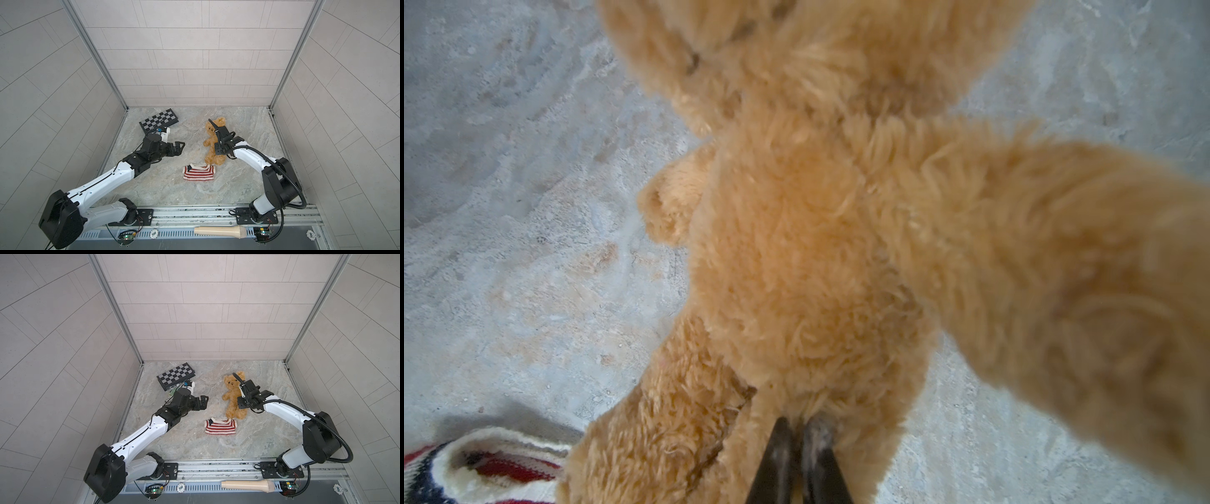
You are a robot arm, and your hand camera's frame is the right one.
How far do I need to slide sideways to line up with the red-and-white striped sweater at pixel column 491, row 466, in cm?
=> About 17.5 centimeters to the left, I think.
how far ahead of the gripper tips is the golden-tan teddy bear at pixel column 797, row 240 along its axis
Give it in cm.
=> Approximately 2.4 centimeters.
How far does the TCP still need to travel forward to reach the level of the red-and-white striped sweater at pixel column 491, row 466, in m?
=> I'd say 0.040 meters.
